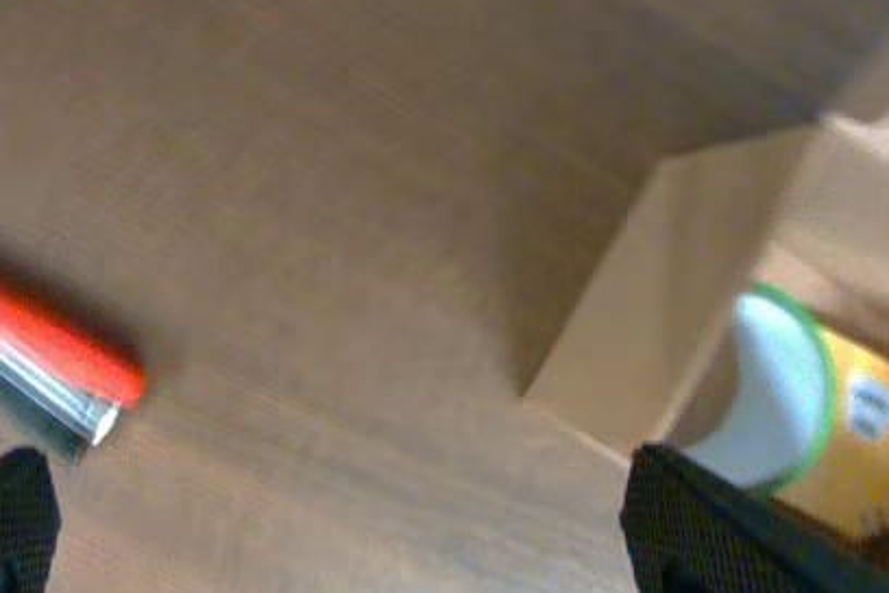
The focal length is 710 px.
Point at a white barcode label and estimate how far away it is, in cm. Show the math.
Pixel: (874, 402)
Edges: (856, 434), (882, 384)
Apparent size = √((882 - 856)² + (434 - 384)²) = 56 px
Actual size ≈ 2.6 cm
Depth = focal length × actual size / apparent size = 710 × 2.6 / 56 = 33.0 cm
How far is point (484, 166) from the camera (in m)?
0.33
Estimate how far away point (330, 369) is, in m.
0.31
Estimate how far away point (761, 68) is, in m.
0.34
